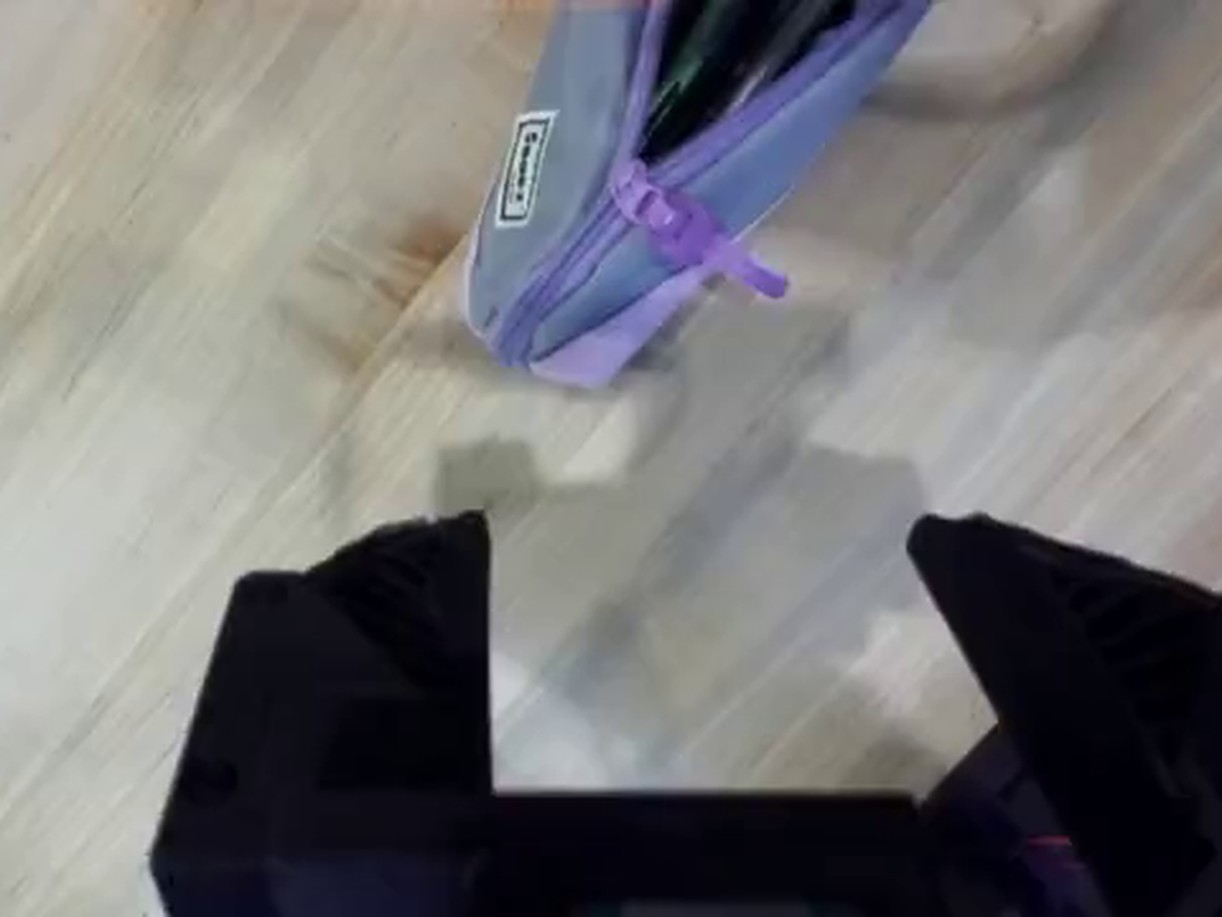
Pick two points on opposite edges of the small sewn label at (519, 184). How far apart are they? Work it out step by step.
Actual size ≈ 3.8 cm
Endpoints: (510, 224), (537, 113)
Size in pixels = √((537 - 510)² + (224 - 113)²) = 114 px
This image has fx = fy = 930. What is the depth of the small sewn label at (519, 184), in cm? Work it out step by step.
Distance from the camera = focal length · actual size / size in pixels = 930 · 3.8 / 114 = 31.0 cm
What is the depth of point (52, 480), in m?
0.402
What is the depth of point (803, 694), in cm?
37.6
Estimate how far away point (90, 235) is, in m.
0.392
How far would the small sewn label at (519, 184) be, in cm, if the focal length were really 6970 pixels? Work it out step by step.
Distance from the camera = focal length · actual size / size in pixels = 6970 · 3.8 / 114 = 232.3 cm
